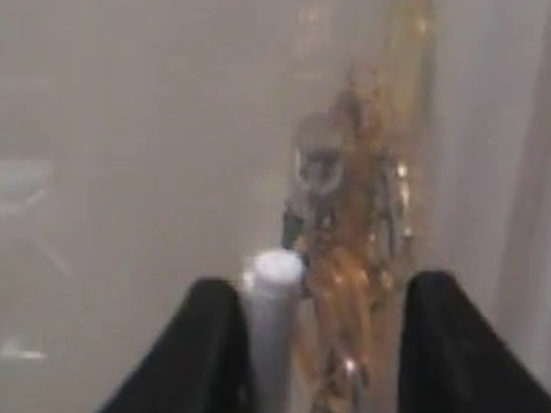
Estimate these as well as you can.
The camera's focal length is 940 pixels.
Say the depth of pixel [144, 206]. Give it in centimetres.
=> Somewhere near 12.7 centimetres.
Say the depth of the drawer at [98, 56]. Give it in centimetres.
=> Somewhere near 11.7 centimetres.
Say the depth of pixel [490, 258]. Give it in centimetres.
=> Somewhere near 13.8 centimetres.
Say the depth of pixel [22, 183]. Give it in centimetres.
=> Somewhere near 12.0 centimetres.
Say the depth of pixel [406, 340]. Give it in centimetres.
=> Somewhere near 11.2 centimetres.
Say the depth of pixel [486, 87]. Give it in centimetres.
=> Somewhere near 12.4 centimetres.
